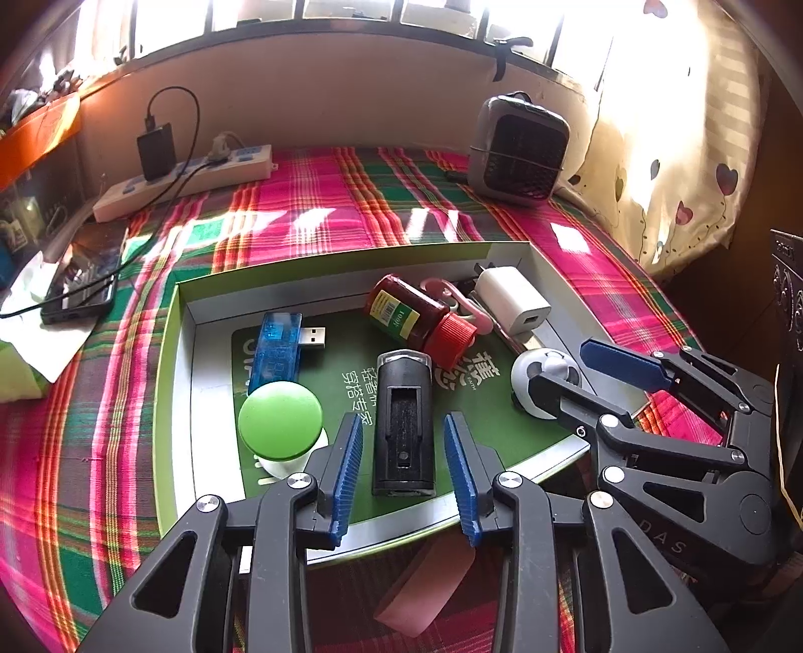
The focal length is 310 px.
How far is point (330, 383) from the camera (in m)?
0.156
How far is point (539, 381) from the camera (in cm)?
13.9
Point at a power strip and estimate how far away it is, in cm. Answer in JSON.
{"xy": [186, 181], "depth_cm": 24.7}
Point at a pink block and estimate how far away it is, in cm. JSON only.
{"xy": [427, 588], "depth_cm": 8.5}
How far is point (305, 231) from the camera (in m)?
0.237
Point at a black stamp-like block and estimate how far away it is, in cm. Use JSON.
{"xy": [404, 442], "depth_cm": 12.1}
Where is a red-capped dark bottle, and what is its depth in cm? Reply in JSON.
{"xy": [417, 317], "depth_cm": 15.5}
